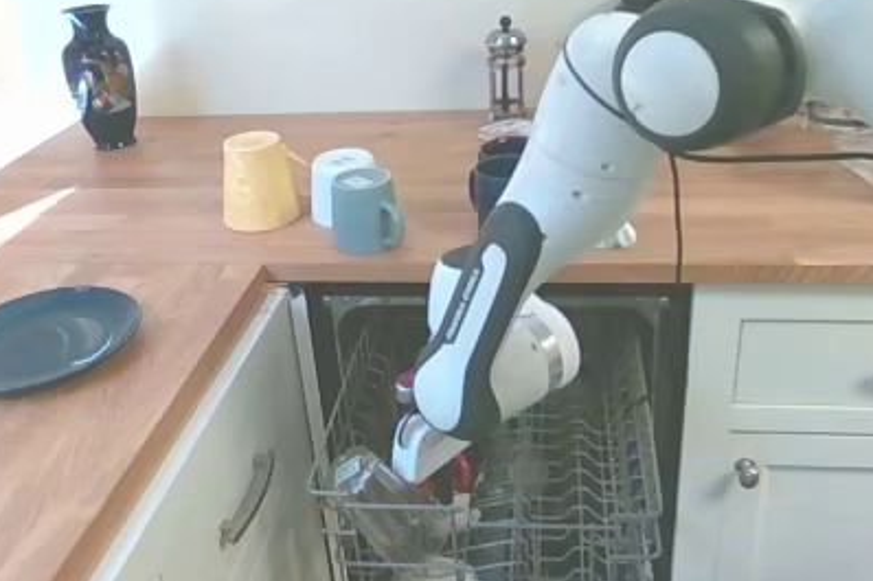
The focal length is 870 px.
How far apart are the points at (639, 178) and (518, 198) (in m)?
0.100
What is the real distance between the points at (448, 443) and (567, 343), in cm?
20.7
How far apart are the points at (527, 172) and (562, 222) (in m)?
0.055
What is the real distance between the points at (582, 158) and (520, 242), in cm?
8.5
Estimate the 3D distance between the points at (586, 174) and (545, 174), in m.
0.037
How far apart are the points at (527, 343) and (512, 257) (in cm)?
13.8
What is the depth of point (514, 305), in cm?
74.5
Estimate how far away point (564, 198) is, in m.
0.720
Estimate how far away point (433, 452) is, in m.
0.962
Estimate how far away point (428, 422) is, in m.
0.949
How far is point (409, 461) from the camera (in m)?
0.941
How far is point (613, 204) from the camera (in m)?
0.721
